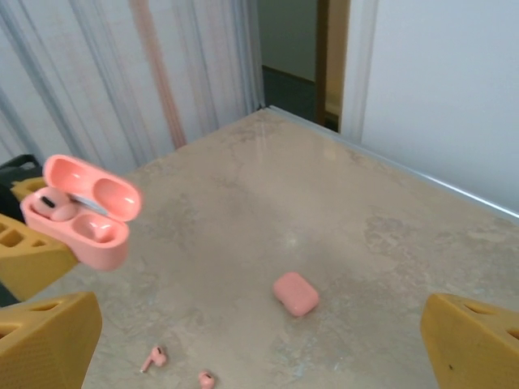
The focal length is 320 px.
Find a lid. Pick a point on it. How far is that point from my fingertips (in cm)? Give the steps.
Where the fingertips would meet: pixel (259, 307), depth ≈ 9.4 cm
Lid: pixel (92, 185), depth ≈ 17.3 cm
Ahead = object depth - fingertip depth = 17.3 - 9.4 = 7.9 cm
Right of the fingertips ≈ -9.1 cm
Down from the fingertips ≈ -3.7 cm
Straight-line distance = √(ahead² + right² + down²) = √(7.9² + (-9.1)² + (-3.7)²) = 12.6 cm
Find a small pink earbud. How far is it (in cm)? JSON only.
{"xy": [157, 356], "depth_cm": 38.0}
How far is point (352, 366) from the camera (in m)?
0.360
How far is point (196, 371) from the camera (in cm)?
37.4
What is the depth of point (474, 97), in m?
0.544
